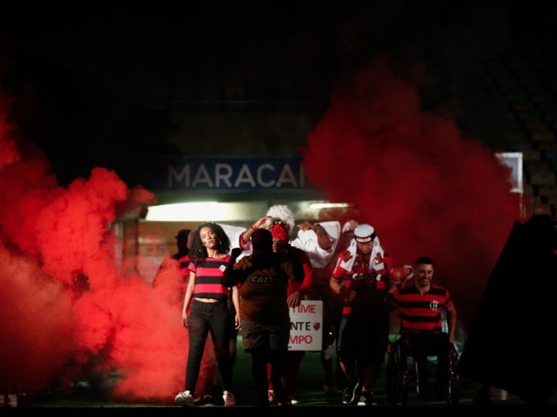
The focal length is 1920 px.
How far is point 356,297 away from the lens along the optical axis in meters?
21.0

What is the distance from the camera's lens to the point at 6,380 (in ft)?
68.0

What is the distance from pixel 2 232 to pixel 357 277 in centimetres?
414

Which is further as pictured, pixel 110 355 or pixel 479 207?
pixel 479 207

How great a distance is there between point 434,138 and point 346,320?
779cm

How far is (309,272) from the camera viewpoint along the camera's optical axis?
21.7 m

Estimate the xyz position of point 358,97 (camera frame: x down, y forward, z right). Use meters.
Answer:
(-1.68, 29.15, 1.21)

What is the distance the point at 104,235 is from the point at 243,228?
1952mm

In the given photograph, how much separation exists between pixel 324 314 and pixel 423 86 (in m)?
7.76

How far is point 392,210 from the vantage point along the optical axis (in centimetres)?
2750

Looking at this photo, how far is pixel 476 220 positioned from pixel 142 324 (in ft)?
24.4

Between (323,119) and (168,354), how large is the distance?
29.9 feet

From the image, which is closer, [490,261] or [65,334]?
[65,334]

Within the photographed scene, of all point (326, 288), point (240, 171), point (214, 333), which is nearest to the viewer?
point (214, 333)

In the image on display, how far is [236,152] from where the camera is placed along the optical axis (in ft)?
99.6

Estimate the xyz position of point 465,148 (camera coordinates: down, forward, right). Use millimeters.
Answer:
(-884, 28410, 2766)

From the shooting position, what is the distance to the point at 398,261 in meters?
27.8

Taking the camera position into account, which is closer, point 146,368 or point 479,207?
point 146,368

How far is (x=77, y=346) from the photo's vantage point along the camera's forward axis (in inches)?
867

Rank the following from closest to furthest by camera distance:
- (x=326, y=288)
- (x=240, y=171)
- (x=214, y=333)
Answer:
(x=214, y=333) < (x=326, y=288) < (x=240, y=171)

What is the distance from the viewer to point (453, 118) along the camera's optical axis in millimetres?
29003

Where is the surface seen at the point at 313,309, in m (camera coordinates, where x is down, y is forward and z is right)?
(1.14, 21.63, 0.39)

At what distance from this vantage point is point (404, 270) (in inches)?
948
